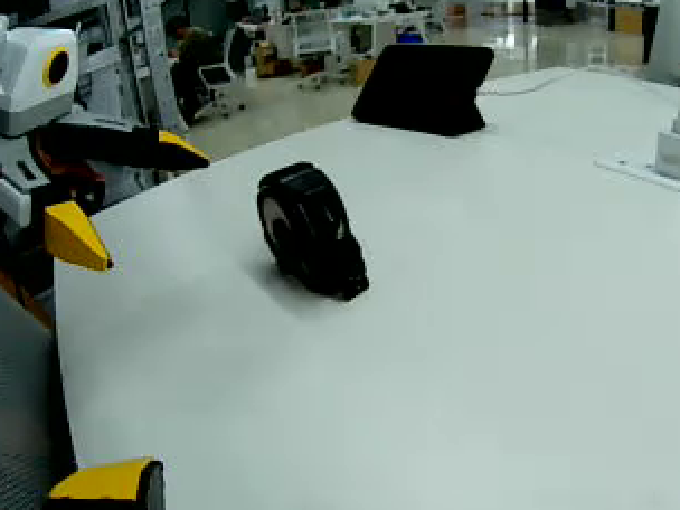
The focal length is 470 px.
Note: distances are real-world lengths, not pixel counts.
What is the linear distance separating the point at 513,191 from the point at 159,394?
37.4cm

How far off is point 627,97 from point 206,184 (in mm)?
753

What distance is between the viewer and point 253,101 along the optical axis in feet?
14.50

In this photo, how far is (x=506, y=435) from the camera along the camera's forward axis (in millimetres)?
219

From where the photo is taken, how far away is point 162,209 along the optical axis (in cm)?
57.3

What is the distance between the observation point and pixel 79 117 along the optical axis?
0.31m

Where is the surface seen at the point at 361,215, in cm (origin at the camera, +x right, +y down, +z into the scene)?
(2.0, -3.8, 46.0)

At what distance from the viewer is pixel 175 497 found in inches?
8.64

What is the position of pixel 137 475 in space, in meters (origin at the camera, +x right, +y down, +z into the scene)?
(-0.051, 0.053, 0.099)

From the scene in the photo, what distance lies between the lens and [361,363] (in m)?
0.29

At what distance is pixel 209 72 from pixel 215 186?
4325mm

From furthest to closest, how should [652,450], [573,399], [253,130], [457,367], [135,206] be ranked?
[253,130], [135,206], [457,367], [573,399], [652,450]

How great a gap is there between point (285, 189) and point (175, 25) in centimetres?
571.5

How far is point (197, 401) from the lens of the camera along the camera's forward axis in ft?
0.92

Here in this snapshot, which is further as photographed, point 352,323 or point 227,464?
point 352,323

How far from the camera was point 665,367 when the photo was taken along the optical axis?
22.5cm

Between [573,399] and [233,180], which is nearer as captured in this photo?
[573,399]

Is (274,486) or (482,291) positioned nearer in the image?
(274,486)

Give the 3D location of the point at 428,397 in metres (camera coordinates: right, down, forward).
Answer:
(0.047, 0.080, 0.254)

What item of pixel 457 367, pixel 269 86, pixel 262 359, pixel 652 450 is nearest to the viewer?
pixel 652 450

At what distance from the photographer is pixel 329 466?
0.23 meters

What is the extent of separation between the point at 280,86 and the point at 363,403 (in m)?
5.01

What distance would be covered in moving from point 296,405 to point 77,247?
0.521 feet
